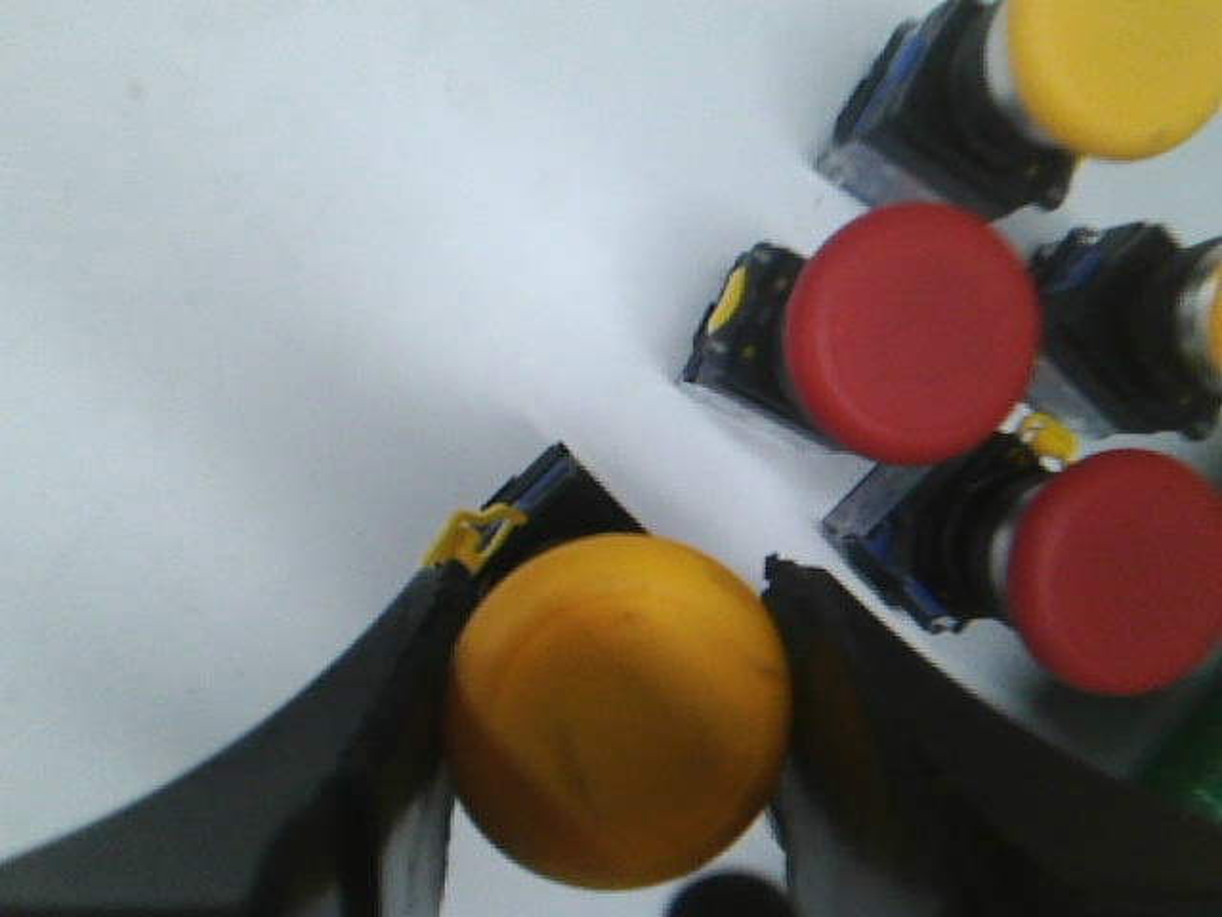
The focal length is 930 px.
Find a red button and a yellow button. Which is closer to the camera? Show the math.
Red button: pixel (913, 310), depth ≈ 13.9 cm
Yellow button: pixel (617, 705), depth ≈ 10.0 cm
Depths: 10.0 < 13.9
Closer to the camera: yellow button
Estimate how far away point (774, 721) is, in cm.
10.4
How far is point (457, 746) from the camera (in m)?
0.10
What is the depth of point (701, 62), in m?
0.21
